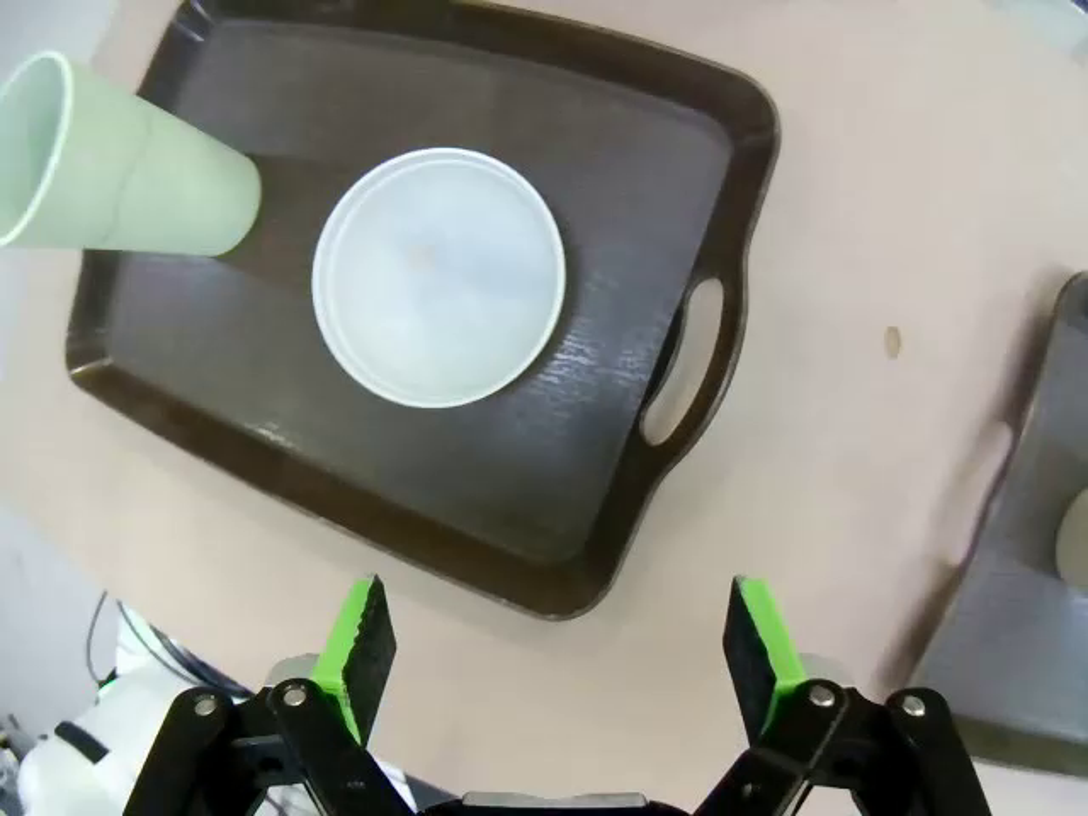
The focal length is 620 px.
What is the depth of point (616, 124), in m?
0.289
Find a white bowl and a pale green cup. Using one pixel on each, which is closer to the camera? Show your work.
White bowl: pixel (439, 272), depth ≈ 29.4 cm
Pale green cup: pixel (104, 170), depth ≈ 19.2 cm
Compare the depths: 19.2 < 29.4
Answer: pale green cup
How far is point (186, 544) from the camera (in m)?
0.362
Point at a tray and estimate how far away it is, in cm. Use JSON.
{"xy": [515, 493], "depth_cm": 31.7}
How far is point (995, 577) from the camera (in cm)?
28.1
